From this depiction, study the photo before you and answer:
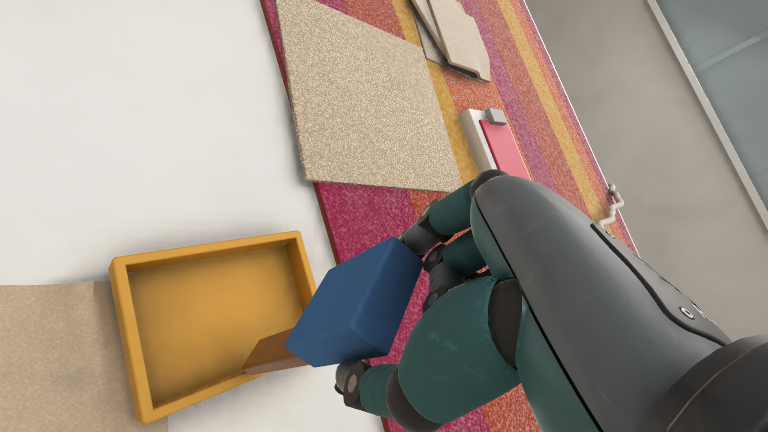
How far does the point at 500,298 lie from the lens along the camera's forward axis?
3.74 inches

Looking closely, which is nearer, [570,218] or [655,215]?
[570,218]

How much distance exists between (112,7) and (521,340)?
49.3 cm

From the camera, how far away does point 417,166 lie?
1.915ft

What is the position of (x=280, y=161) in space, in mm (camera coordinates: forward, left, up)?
(450, 122, 64)

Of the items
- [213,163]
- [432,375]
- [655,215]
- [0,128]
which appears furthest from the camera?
[655,215]

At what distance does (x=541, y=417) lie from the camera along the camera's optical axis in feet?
0.25

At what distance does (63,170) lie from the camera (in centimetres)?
31.3

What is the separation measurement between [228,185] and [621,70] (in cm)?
253.6

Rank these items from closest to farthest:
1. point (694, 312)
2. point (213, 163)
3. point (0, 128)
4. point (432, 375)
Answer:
1. point (694, 312)
2. point (432, 375)
3. point (0, 128)
4. point (213, 163)

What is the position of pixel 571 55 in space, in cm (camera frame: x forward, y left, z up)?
(241.6, -119.2, 102.0)

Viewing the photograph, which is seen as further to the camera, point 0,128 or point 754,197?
point 754,197

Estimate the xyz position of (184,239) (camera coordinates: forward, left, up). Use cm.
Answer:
(35.3, 18.5, -2.2)

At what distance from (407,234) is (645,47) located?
260.6 cm

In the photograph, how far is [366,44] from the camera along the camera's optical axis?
61.2 cm

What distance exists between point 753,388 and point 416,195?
0.52 m

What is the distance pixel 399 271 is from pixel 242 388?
24.8 centimetres

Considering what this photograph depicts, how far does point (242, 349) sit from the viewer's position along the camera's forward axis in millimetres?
345

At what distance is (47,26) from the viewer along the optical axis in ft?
1.13

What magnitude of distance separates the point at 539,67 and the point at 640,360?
1221 mm

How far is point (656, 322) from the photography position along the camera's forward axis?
73mm

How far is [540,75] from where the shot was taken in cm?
110.0

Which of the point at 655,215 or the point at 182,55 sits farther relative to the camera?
the point at 655,215
